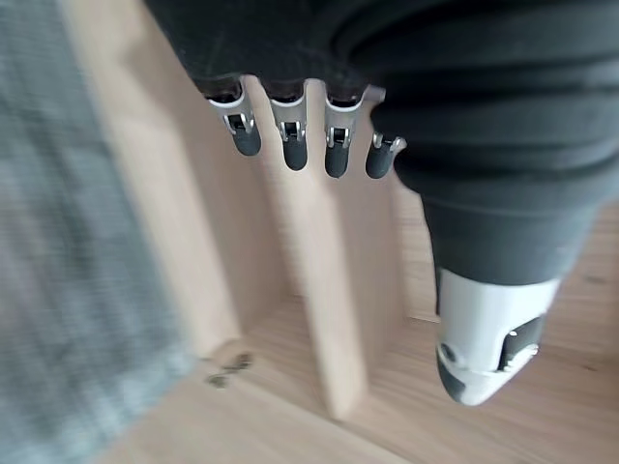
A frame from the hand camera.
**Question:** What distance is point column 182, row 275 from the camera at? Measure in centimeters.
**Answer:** 66.7cm

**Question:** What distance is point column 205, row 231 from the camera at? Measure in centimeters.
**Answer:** 70.0cm

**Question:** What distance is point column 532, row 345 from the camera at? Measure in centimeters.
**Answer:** 6.9cm

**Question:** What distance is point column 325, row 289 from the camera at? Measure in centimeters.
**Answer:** 43.1cm

